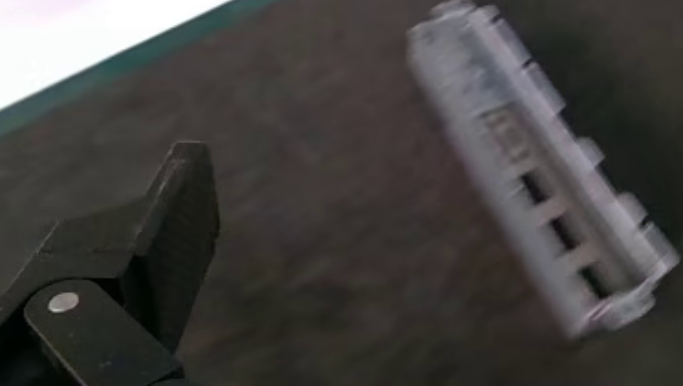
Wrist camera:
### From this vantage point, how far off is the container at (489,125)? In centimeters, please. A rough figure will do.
30 centimeters

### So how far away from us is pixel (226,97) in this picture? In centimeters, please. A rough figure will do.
32 centimeters

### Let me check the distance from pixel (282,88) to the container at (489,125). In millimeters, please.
84 millimeters

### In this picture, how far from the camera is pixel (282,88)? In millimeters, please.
321 millimeters

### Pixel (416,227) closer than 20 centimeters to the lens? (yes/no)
no

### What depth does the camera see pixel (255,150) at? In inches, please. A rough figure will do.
12 inches

